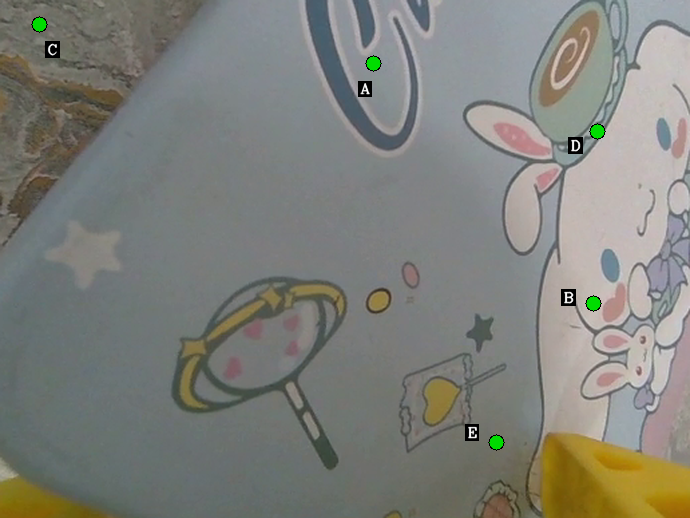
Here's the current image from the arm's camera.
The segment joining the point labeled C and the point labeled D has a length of 4.5 inches.
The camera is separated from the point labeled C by 4.3 inches.
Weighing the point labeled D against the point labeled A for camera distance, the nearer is the point labeled A.
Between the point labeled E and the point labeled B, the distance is 1.3 inches.
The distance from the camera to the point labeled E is 3.4 inches.
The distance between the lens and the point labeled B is 3.9 inches.
